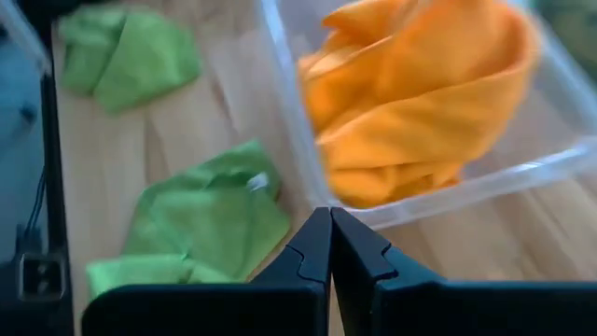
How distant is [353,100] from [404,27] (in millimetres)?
62

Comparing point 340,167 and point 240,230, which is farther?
point 240,230

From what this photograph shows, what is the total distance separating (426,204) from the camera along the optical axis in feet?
0.58

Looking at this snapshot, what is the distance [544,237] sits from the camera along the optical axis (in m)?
0.30

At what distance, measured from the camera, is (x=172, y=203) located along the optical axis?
33.5 cm

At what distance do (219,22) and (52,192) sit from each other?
12.86 inches

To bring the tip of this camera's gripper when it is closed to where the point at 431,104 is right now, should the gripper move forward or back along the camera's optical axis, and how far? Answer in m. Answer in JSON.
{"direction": "forward", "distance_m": 0.098}

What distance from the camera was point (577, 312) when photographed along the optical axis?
35 mm

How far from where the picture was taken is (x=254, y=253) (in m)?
0.31

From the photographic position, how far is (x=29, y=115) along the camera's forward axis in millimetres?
445

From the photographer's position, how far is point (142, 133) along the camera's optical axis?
1.310 ft

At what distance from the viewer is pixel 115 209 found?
1.184 ft

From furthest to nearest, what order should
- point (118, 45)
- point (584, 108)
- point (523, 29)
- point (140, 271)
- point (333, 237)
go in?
point (118, 45)
point (584, 108)
point (140, 271)
point (523, 29)
point (333, 237)

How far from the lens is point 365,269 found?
0.213 feet

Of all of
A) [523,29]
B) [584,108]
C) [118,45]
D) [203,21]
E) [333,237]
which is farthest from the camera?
[203,21]

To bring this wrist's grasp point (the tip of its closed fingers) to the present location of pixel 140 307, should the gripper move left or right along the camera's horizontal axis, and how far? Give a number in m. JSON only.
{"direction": "left", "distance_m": 0.029}

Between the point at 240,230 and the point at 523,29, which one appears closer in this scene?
the point at 523,29

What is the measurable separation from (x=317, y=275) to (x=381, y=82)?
19.4 cm

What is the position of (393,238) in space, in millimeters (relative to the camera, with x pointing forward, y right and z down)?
(313, 93, 71)

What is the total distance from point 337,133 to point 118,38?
0.37 metres

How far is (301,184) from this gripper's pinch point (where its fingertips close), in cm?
23.9

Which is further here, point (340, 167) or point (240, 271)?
point (240, 271)

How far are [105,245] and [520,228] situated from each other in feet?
1.47

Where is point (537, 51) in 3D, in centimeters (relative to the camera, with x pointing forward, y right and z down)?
(20.4, 15.9, -8.0)

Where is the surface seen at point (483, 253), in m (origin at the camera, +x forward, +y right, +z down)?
(0.297, 0.178, 0.083)

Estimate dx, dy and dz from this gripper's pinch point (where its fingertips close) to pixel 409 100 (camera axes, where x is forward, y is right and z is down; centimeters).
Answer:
(10.5, 6.5, -6.7)

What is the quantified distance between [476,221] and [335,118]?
7.57 inches
